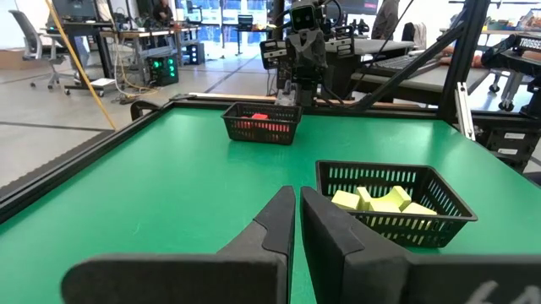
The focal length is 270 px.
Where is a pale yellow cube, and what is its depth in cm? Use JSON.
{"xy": [344, 198], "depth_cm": 33.0}
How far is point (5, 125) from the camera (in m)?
2.851
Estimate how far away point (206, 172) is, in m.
0.443
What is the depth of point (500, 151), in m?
0.713
